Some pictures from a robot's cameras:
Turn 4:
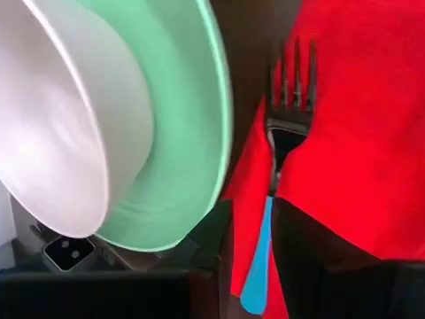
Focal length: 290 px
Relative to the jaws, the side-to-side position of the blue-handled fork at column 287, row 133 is 2.5 cm right.
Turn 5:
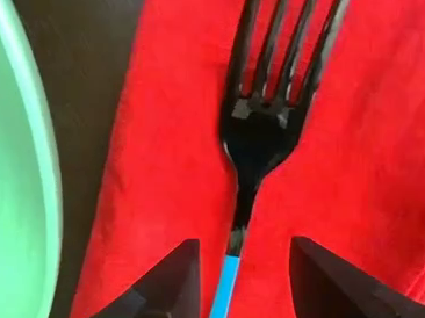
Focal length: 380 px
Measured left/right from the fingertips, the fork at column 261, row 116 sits 0.5 cm right.
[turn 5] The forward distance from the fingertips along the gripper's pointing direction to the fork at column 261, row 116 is 1.6 cm.
